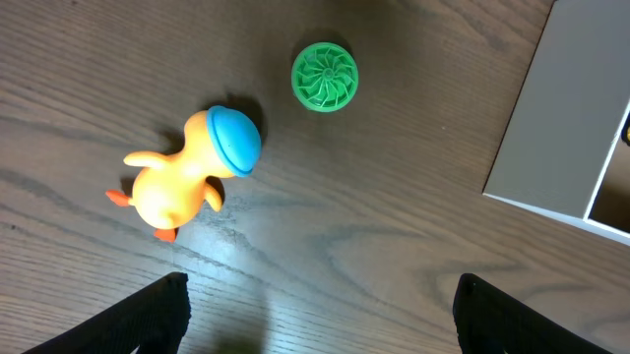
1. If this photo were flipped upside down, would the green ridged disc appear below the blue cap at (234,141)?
Yes.
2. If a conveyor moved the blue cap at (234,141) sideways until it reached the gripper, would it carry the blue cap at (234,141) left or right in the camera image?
Right.
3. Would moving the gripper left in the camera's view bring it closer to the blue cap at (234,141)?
Yes.
